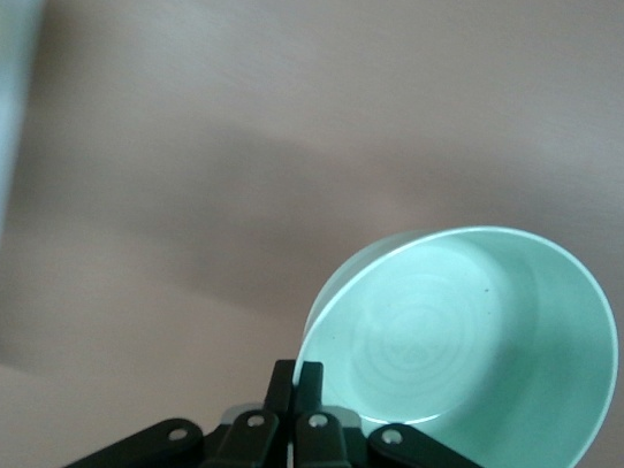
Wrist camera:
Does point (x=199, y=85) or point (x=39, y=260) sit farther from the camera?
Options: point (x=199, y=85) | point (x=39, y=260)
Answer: point (x=39, y=260)
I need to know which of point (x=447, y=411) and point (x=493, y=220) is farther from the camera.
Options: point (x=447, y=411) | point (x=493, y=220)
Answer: point (x=493, y=220)
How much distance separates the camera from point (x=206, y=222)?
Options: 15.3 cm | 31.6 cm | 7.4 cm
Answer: 31.6 cm
